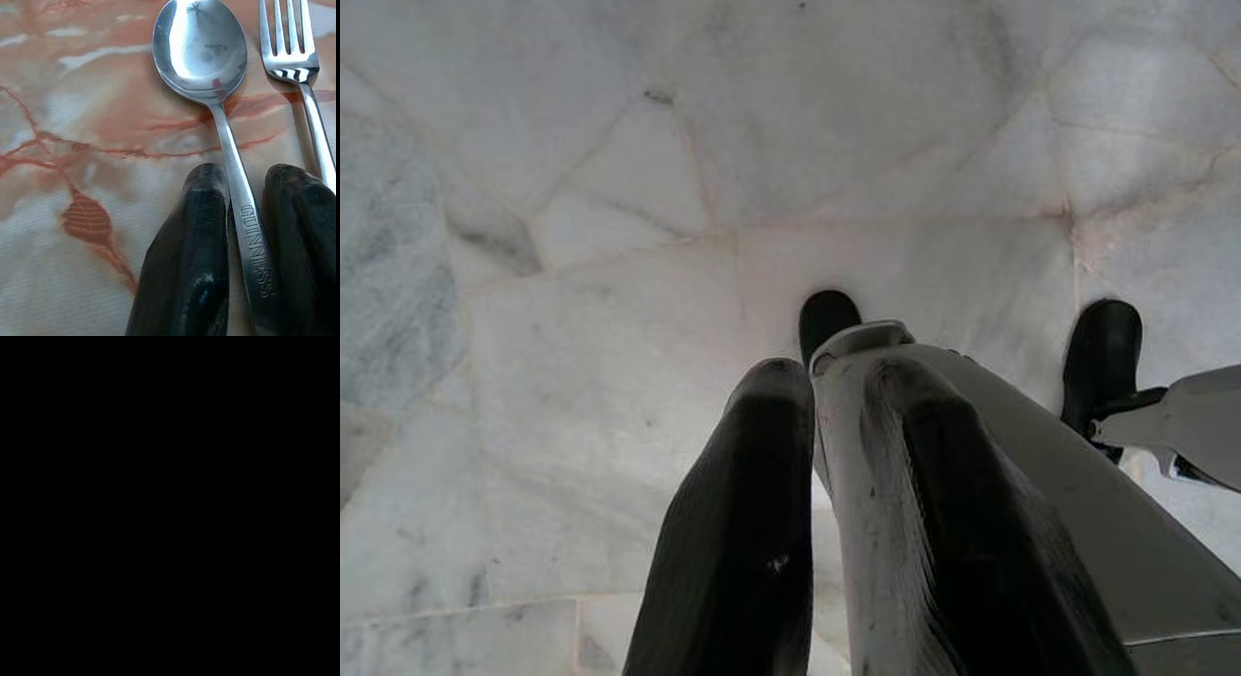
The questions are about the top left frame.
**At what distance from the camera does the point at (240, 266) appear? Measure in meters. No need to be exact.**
0.09 meters.

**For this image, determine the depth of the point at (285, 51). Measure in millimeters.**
The point at (285, 51) sits about 137 millimeters away.

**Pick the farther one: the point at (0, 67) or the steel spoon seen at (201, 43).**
The point at (0, 67), it's more distant.

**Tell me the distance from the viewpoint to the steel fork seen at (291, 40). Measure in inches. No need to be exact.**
Around 5 inches.

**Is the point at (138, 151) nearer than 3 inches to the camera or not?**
Nope

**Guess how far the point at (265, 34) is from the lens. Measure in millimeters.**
Roughly 144 millimeters from the viewpoint.

